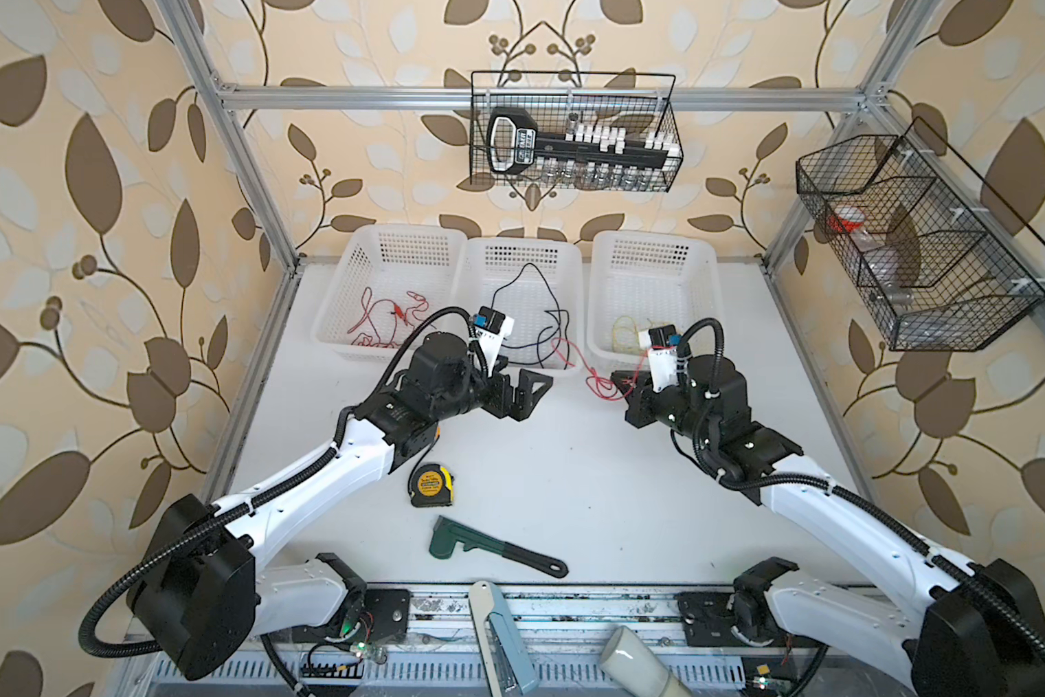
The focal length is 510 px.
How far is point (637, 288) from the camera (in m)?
1.17
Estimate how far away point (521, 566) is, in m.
0.80
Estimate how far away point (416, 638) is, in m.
0.73
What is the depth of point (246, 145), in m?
1.02
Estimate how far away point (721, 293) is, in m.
1.02
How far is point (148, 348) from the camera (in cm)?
78.1
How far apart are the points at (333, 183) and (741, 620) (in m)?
1.06
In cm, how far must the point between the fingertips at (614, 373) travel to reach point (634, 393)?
10.7
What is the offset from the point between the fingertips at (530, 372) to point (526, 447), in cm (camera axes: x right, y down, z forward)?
0.2, 15.5, 15.1
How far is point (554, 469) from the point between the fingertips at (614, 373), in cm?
22.2
